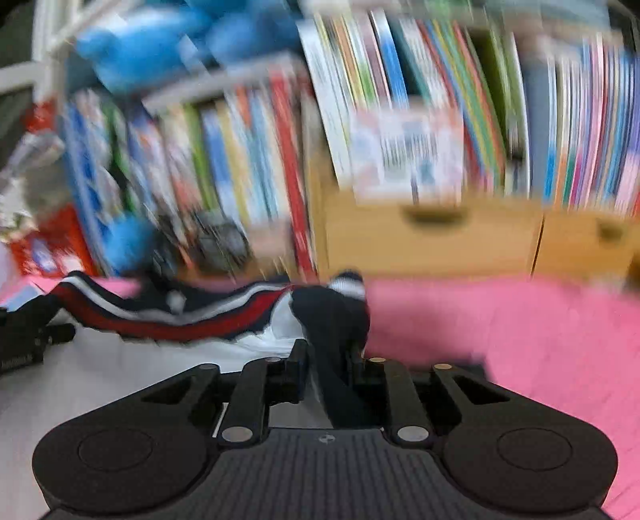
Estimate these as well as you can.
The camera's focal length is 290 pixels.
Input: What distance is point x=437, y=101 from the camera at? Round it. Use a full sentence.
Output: From the lens, point x=437, y=101 is about 27 cm away.
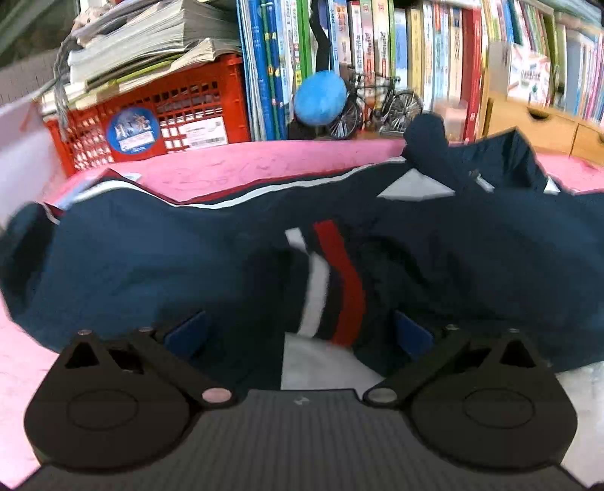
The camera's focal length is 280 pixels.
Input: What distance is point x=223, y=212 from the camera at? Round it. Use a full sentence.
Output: From the lens, point x=223, y=212 is about 23 cm away.
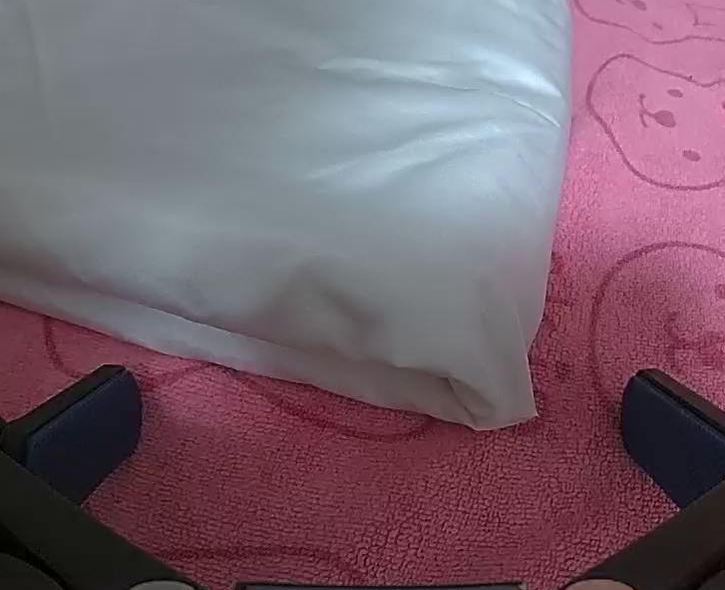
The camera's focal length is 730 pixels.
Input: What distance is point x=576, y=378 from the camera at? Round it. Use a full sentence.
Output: From the lens, point x=576, y=378 is about 16 cm away.
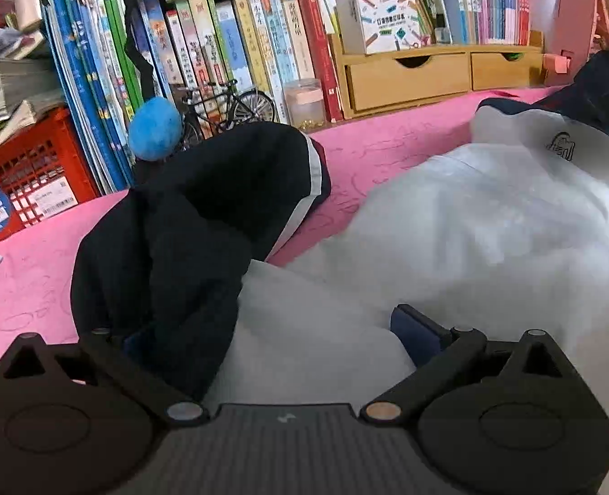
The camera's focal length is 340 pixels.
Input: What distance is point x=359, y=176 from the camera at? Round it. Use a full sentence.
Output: From the lens, point x=359, y=176 is about 30 cm away.
